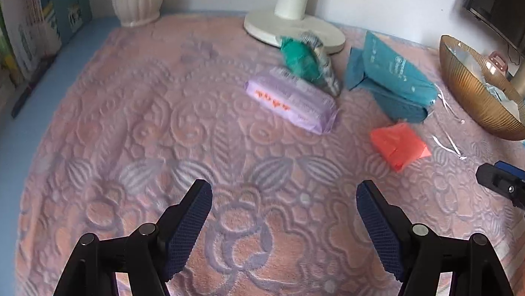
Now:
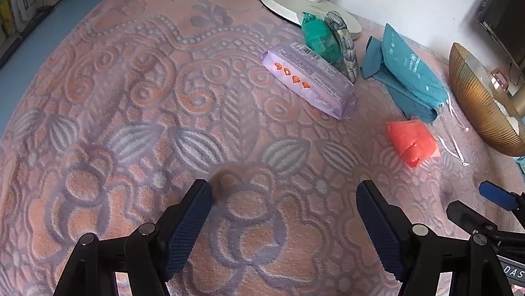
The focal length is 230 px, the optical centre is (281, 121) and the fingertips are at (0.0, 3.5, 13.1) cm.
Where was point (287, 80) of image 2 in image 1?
[269, 105]
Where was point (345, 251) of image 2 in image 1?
[330, 256]
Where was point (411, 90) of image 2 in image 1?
[397, 93]
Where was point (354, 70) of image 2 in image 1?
[335, 84]
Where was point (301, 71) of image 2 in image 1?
[280, 95]
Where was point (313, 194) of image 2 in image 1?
[296, 207]
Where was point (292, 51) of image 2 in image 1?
[271, 77]
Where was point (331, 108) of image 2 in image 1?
[312, 125]
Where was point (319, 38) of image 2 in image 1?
[297, 60]
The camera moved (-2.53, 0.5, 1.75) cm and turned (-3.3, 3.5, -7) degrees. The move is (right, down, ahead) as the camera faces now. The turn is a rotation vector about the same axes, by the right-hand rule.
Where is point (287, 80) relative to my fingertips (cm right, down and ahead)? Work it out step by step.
In image 1: (269, 105)
Lens distortion: small
With the camera's turn undone = (269, 105) rotated by (3.3, -3.5, 7) degrees = (258, 89)
Disparity in x = 258 - 287 = -29 px
Pixels from centre = 258 - 281 = -23 px
Depth = (focal length * move right - pixels from centre * move ahead) / disparity = (230 * (-2.53) - (-23) * 1.75) / (-29) = (-581.9 - (-40.25)) / (-29) = -541.65 / (-29) = 18.7 cm
Right of the camera = (x - centre x) * depth / focal length = (287 - 281) * 18.7 / 230 = 0.5 cm
Down from the camera = (y - centre y) * depth / focal length = (80 - 121) * 18.7 / 230 = -3.3 cm
Offset = (right, down, depth) - fingertips = (0.5, -3.3, 18.7) - (0.0, 3.5, 13.1) = (0.5, -6.8, 5.6) cm
Is that point where the fingertips would close? no
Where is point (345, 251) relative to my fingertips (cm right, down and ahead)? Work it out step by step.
In image 1: (330, 256)
Lens distortion: too large to triangulate
Depth by eye ≈ 11.9 cm
Right of the camera ≈ 3.9 cm
Down from the camera ≈ 7.8 cm
Offset = (right, down, depth) - fingertips = (3.9, 7.8, 11.9) - (0.0, 3.5, 13.1) = (3.9, 4.3, -1.2) cm
Is that point where the fingertips would close? no
